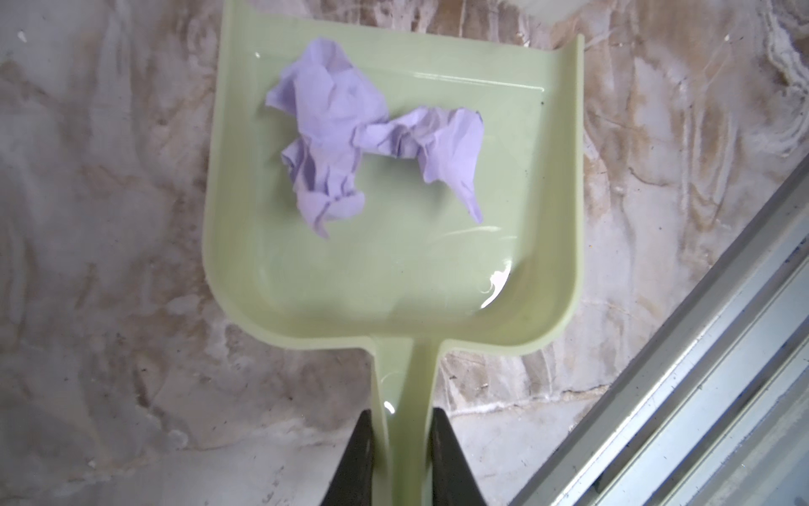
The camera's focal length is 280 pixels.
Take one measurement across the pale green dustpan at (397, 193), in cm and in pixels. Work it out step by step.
Physical size: about 13.4 cm
Opposite edges: (375, 434), (412, 34)
Apparent size = sqrt((412 - 375)^2 + (434 - 34)^2) = 402 px
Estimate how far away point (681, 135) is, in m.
0.13
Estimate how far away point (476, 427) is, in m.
0.13
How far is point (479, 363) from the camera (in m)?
0.13
